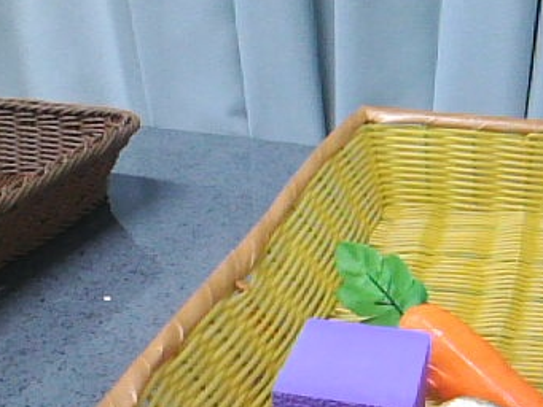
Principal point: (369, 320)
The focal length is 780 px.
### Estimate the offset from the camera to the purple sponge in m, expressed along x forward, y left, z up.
(0.320, 0.009, -0.031)

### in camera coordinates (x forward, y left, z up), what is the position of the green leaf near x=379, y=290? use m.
(0.436, -0.006, 0.017)

